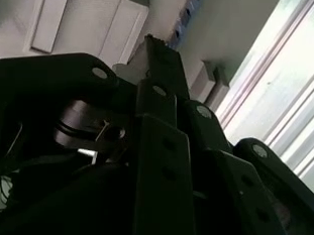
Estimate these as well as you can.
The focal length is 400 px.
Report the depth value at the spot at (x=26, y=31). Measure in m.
0.238 m

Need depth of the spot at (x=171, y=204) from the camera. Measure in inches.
3.0 in

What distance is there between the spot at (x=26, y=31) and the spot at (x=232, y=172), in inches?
7.3 in

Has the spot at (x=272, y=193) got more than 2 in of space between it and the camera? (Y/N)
Y

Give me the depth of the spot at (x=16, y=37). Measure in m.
0.252 m

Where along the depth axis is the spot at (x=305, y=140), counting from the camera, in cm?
31.6 cm

